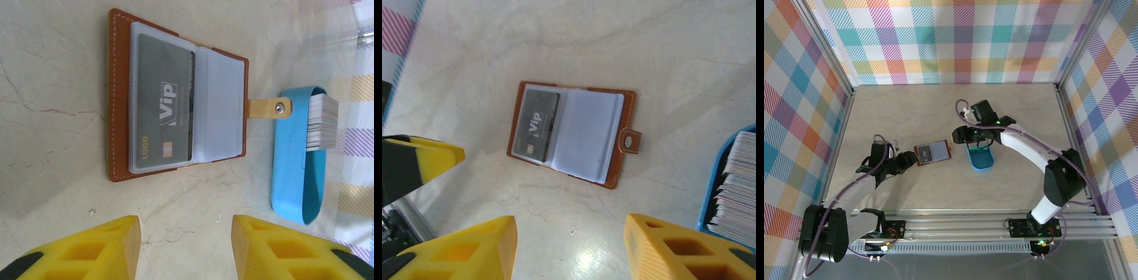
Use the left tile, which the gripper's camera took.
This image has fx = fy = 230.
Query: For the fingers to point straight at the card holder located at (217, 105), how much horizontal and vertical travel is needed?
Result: 3.0 cm to the right and 1.1 cm up to line up with the card holder located at (217, 105).
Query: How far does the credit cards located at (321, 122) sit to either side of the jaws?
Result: Should be 16.5 cm to the right.
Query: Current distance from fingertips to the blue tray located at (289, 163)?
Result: approx 24.1 cm
